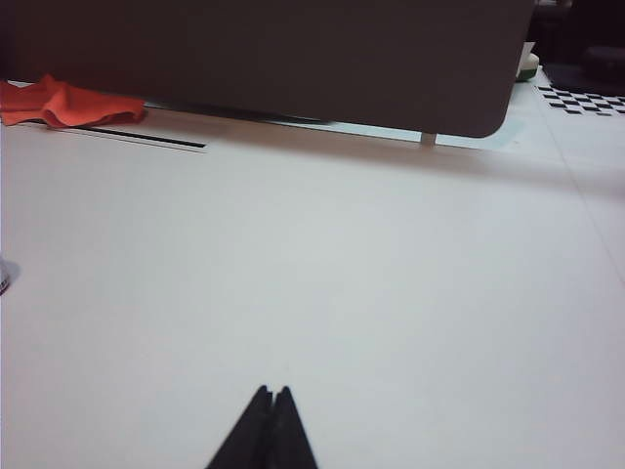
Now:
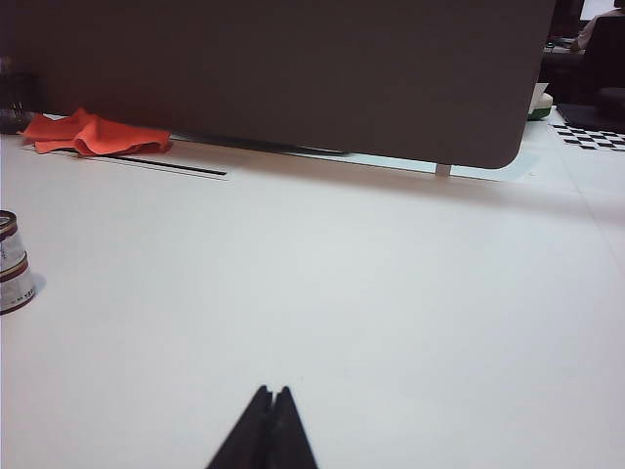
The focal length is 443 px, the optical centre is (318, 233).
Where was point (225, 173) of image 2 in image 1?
[203, 145]
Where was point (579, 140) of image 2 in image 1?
[564, 103]
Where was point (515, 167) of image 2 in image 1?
[500, 135]
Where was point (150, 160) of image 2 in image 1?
[125, 132]
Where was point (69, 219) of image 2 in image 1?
[41, 200]
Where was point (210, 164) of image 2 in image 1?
[188, 135]
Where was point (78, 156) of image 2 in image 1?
[47, 128]
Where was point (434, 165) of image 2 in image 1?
[418, 134]
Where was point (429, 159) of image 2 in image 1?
[413, 128]
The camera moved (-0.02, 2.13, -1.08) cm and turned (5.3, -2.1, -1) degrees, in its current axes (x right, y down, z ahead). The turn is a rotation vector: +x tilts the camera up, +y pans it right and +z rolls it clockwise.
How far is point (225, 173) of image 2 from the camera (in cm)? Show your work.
In image 1: (203, 145)
Lens distortion: small
With the camera's turn undone = (203, 145) rotated by (-5.3, 2.1, 1) degrees = (223, 186)
Shift in y = 186 - 173 = 13 px
Pixels from centre = 186 - 233 = -47 px
Depth = (focal length * move down - pixels from centre * move ahead) / shift = (443 * 2.13 - (-47) * (-1.08)) / 13 = (943.59 - 50.76) / 13 = 892.83 / 13 = 68.7 cm
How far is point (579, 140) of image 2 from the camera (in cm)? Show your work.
In image 1: (564, 103)
Lens distortion: small
With the camera's turn undone = (564, 103) rotated by (-5.3, 2.1, 1) degrees = (582, 149)
Shift in y = 149 - 140 = 9 px, too small to triangulate
Estimated depth: about 93.3 cm
